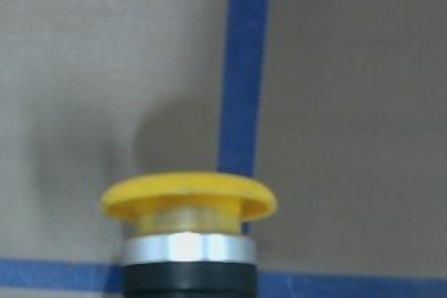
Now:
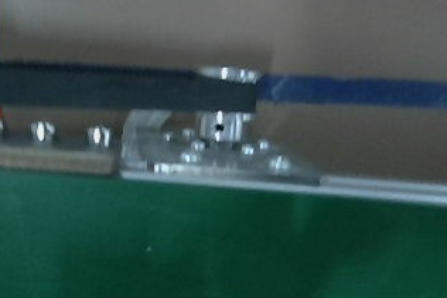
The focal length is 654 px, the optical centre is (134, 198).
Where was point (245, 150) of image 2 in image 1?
out of view
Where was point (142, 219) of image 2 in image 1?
out of view
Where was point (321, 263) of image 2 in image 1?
out of view
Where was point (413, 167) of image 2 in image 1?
out of view
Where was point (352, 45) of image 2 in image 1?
out of view
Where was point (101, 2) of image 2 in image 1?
out of view
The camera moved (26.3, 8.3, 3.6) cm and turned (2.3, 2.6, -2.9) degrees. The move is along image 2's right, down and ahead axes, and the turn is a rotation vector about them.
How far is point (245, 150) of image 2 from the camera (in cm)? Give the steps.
Same point in image 1: out of view, so can't triangulate
Depth by eye ≈ 18.9 cm
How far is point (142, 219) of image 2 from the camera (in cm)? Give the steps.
Same point in image 1: out of view, so can't triangulate
Depth by eye ≈ 17.7 cm
